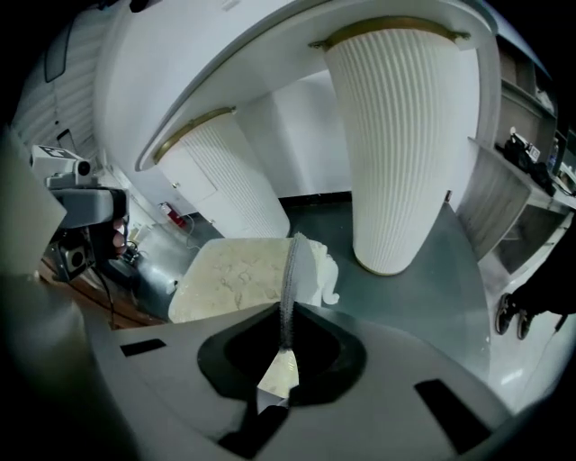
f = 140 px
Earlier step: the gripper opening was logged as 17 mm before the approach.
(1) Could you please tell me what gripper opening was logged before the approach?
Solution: 17 mm
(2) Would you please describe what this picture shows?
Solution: A fisheye view past a gripper shows a room with two fluted white columns trimmed in gold, a cream cushioned item on a dark green floor, and shelves on the right.
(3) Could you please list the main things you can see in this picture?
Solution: Fluted white columns, cream cushioned item, shelves, gripper
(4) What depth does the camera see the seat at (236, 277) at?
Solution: It's roughly 238 mm from the lens.
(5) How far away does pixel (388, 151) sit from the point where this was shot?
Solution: Estimated at 204 mm.
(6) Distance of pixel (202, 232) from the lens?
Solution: 1391 mm or so.
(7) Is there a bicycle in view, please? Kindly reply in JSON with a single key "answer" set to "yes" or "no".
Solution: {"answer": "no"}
